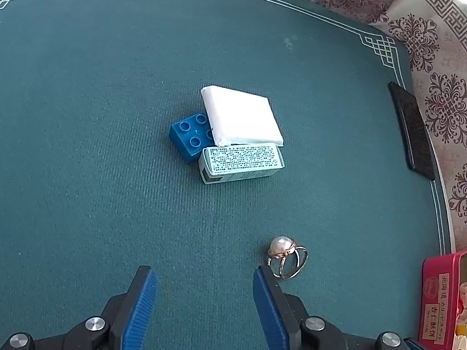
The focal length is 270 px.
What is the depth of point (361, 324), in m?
0.22
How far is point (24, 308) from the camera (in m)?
0.16
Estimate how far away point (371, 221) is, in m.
0.25
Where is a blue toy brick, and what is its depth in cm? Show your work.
Location: (190, 134)
Endpoints: (175, 145), (211, 131)
Size in pixels = √((211 - 175)² + (145 - 131)²) = 39 px
True size ≈ 3.1 cm
Depth = focal length · true size / size in pixels = 270 · 3.1 / 39 = 21.5 cm
